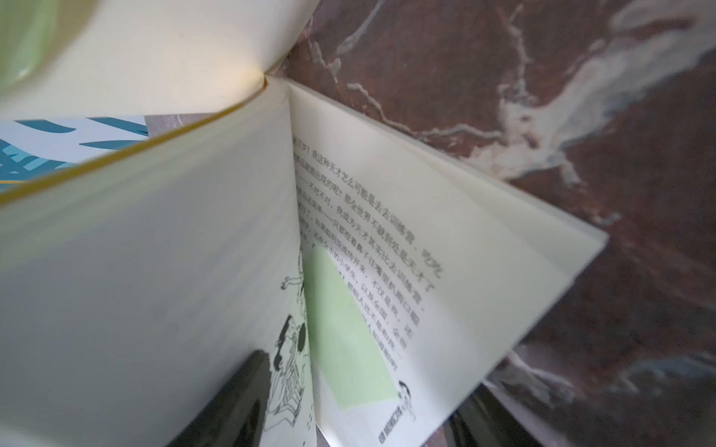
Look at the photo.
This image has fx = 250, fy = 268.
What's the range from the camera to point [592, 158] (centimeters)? I'd estimate 6.1 cm.
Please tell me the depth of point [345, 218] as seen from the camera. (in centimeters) The camera is 11.0 cm from point [345, 218].
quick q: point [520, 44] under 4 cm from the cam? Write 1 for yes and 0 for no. 0
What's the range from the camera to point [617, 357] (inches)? The camera is 2.6 in from point [617, 357].
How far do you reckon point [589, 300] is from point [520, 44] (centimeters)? ~6.5 cm
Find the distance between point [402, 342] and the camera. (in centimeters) Depth: 10.7 cm.
